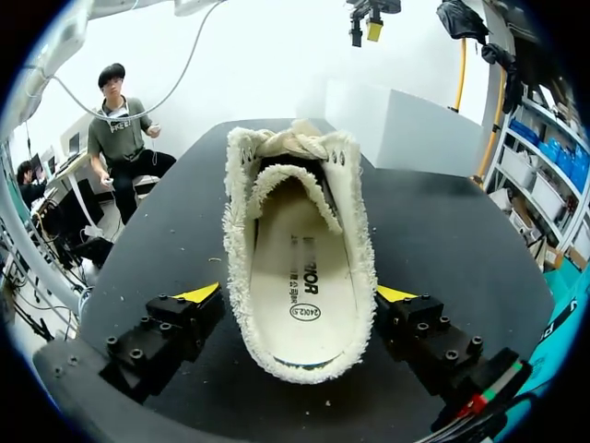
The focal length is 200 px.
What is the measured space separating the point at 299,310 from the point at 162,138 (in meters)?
1.845

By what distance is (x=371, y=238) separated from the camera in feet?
0.609

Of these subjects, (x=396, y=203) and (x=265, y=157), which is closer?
(x=265, y=157)

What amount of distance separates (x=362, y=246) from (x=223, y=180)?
23.1 cm

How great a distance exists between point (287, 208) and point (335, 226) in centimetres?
4.6

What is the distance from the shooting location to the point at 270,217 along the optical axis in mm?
153

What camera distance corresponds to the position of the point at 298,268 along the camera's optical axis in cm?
12.6

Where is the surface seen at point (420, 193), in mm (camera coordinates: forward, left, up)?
(256, -193, 40)

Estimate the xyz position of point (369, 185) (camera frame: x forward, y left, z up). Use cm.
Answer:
(26.3, -10.5, 4.8)

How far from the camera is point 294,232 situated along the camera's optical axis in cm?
14.9

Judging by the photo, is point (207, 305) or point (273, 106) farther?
point (273, 106)

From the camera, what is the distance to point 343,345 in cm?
8.0

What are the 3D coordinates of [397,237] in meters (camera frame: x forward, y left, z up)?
(0.186, -0.108, -0.020)

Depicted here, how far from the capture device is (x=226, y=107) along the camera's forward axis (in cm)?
123.6

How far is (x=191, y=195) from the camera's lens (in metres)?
0.238

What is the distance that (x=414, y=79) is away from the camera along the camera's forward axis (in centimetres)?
100.2

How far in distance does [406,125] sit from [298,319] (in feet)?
1.040

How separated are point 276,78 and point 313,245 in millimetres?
1437

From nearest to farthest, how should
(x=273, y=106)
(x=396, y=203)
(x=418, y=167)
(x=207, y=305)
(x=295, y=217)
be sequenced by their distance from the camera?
(x=207, y=305) → (x=295, y=217) → (x=396, y=203) → (x=418, y=167) → (x=273, y=106)

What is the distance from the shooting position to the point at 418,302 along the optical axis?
6.9 centimetres

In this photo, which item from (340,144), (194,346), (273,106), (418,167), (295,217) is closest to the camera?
(194,346)

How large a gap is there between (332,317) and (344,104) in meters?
0.465

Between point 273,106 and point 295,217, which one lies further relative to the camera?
point 273,106
